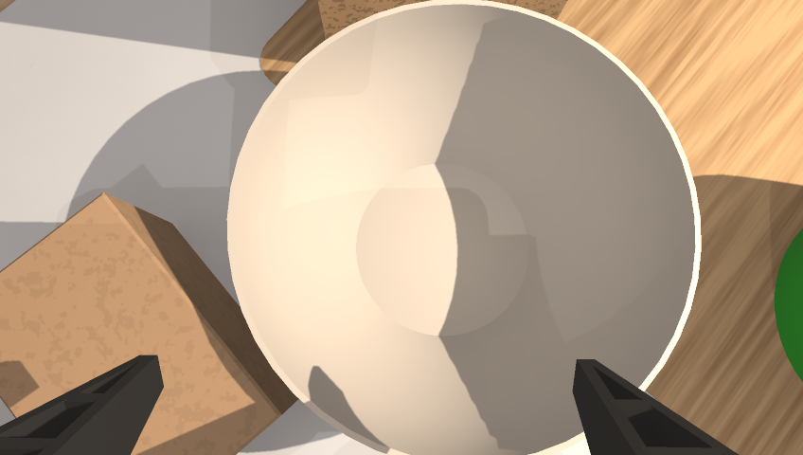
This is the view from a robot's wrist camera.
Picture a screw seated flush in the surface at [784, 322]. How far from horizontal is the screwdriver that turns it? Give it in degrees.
4
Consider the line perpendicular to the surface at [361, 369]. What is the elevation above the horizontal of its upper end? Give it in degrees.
29
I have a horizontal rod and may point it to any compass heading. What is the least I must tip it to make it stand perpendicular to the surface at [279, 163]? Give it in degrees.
19
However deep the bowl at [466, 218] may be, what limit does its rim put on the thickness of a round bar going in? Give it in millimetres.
115
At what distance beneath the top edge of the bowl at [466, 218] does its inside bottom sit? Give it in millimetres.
58
